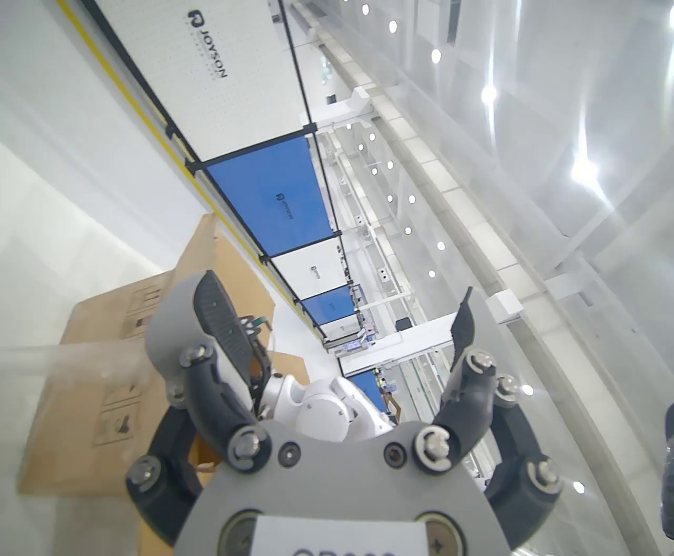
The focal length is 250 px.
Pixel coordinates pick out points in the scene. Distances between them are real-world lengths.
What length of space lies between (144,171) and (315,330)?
13.683ft

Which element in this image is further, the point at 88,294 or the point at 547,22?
the point at 547,22

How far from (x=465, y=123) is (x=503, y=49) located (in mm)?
1555

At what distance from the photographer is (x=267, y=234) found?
9.813 ft

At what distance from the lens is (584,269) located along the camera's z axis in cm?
451.2

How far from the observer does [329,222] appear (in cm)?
311.6

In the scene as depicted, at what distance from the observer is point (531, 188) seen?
4.98 m

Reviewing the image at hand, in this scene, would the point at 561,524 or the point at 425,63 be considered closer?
the point at 561,524

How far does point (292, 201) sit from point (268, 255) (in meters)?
0.89

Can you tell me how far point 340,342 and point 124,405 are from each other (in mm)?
5775

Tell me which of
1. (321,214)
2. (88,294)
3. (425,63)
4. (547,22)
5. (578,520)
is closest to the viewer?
(88,294)

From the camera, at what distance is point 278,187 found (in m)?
2.52

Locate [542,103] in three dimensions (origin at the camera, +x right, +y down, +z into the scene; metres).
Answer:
(3.510, -3.108, 4.166)

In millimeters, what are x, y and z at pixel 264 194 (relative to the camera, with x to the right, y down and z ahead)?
(-811, -856, 2535)

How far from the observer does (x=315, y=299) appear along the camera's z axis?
444.2cm

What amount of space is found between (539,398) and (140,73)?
7.76m

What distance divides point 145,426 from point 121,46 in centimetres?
227.7

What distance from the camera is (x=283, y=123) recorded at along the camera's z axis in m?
2.05

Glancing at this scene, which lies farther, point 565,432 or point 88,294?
point 565,432

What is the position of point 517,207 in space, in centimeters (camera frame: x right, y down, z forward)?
(376.6, -153.3, 536.3)

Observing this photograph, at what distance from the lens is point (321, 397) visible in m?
0.36

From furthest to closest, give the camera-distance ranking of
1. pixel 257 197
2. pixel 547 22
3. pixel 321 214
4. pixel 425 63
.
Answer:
pixel 425 63 > pixel 547 22 > pixel 321 214 > pixel 257 197

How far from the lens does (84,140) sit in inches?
44.15
